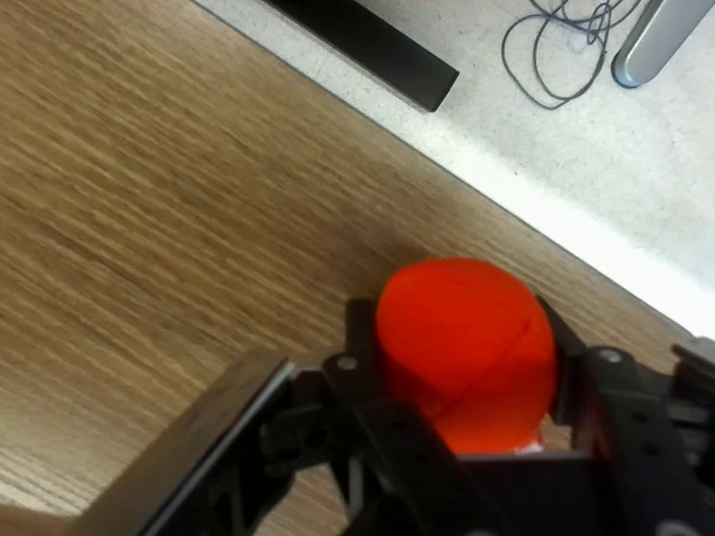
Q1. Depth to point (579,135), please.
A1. Approximately 87.1 cm.

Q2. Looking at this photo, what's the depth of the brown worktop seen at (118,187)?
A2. It's about 15.9 cm away.

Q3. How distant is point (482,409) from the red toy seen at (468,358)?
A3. 1.2 cm or so.

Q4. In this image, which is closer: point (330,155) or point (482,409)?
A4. Point (482,409).

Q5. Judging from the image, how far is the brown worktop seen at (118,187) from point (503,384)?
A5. Roughly 11.9 cm.

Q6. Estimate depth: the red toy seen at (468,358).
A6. Maybe 12.8 cm.

